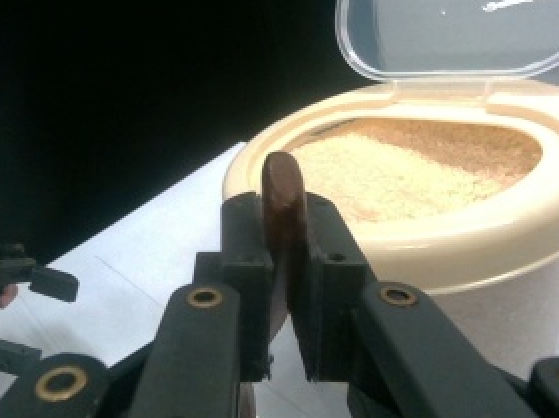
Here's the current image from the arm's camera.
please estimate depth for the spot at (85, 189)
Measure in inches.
45.5 inches

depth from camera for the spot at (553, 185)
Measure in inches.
7.4 inches

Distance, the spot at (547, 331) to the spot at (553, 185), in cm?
8.3 centimetres

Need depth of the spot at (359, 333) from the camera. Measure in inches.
2.9 inches

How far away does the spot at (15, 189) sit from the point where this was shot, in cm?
102.1 centimetres

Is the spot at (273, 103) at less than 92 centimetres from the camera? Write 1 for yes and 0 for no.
0

